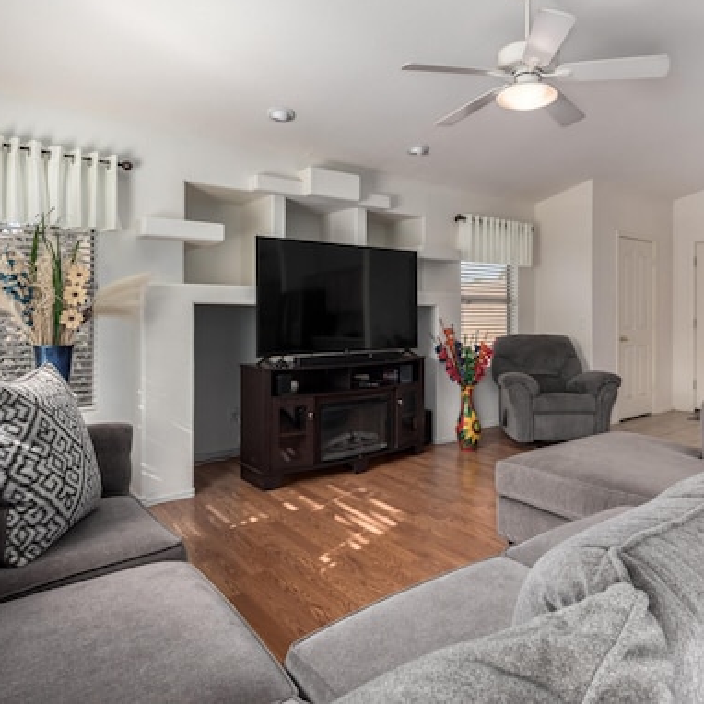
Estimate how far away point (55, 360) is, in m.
2.656
